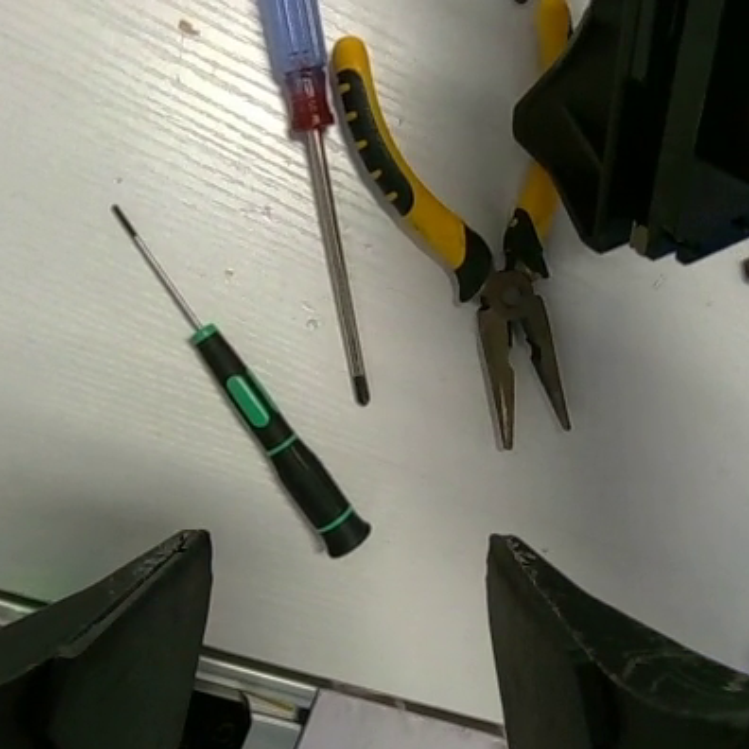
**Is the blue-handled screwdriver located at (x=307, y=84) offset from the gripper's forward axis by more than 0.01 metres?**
Yes

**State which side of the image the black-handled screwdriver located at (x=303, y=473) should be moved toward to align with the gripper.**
Right

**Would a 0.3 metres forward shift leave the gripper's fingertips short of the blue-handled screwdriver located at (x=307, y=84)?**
No

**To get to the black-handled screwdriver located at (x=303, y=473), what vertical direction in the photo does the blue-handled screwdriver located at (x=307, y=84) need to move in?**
Down

